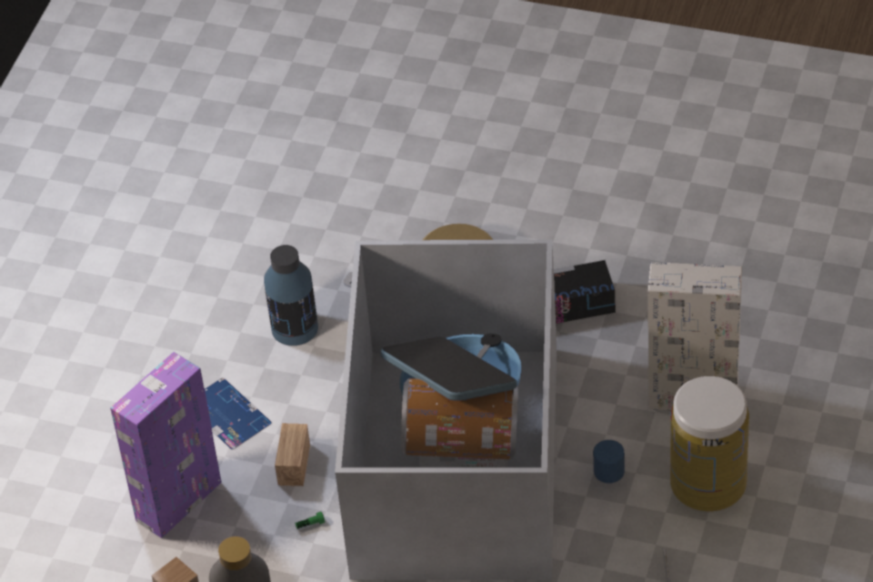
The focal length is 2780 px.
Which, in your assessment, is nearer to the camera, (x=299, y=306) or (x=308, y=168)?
(x=299, y=306)

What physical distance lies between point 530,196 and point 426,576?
1.749 feet

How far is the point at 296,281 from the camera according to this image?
2.901 metres

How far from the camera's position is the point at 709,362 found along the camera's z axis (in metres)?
2.808

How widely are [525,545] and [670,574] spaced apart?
0.152 meters

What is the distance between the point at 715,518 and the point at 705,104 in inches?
23.40

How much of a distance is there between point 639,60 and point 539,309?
0.467 m

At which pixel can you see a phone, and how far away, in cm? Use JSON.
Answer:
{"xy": [448, 368], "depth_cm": 270.4}

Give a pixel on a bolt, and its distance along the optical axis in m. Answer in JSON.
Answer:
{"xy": [311, 520], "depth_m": 2.791}

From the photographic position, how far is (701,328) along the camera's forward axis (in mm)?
2772

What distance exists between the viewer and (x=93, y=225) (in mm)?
3099

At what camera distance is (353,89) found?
322.3 centimetres

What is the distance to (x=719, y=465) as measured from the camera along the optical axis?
2.721 meters

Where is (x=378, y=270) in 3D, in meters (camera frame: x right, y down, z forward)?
(-0.059, -0.021, 2.850)

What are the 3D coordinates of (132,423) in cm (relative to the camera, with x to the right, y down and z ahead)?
(-29.2, 12.7, 267.0)

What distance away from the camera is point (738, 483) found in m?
2.761

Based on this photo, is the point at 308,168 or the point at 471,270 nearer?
the point at 471,270

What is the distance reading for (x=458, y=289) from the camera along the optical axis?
2.866m
